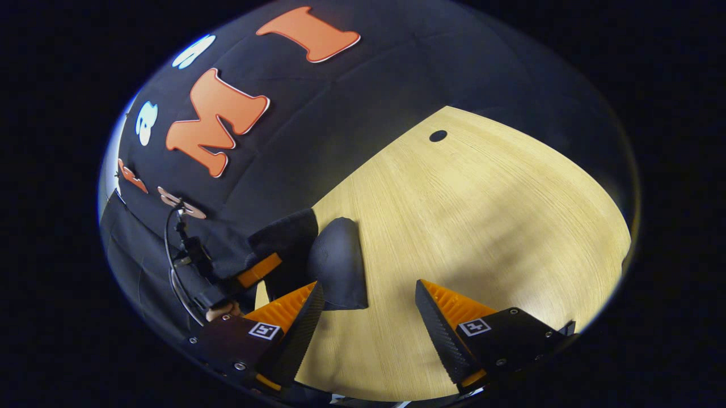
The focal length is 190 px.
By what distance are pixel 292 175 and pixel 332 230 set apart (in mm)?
311

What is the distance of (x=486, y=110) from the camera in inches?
17.35

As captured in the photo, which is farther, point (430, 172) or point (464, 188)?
point (430, 172)

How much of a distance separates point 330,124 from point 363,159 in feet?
0.590

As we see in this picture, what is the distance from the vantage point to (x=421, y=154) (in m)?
0.422

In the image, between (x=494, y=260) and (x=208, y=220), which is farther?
(x=208, y=220)

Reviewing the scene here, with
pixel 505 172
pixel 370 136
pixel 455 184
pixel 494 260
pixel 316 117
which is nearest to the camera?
pixel 494 260

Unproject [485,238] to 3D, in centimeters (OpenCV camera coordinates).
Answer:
(17.4, 4.8, 21.5)

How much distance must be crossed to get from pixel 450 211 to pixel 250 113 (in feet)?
1.830

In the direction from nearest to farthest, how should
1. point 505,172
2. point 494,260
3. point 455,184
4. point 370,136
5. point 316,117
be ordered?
point 494,260, point 505,172, point 455,184, point 316,117, point 370,136

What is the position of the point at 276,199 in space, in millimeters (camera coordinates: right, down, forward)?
(-337, -39, 638)

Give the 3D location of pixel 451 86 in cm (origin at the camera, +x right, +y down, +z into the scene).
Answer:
(28.3, -44.8, 41.0)

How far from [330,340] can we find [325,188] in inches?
21.58

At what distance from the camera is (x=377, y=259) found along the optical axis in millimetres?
334

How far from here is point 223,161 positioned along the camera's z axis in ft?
1.471

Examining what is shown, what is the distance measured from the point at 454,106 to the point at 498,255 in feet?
1.840

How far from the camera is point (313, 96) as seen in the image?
382mm

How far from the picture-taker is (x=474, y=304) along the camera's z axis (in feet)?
0.300

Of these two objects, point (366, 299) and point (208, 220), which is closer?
point (366, 299)

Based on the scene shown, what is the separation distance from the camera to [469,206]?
26.2 cm

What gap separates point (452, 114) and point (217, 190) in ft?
2.865

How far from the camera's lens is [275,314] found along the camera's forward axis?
0.088m

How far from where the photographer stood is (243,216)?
667mm
